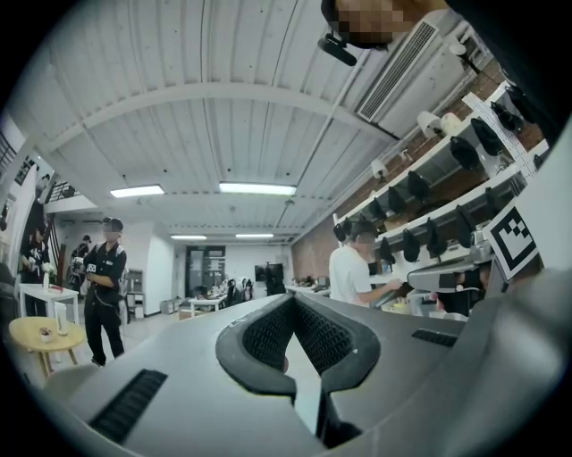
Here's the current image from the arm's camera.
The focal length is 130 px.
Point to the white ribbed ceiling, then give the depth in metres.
(224, 117), 1.22 metres
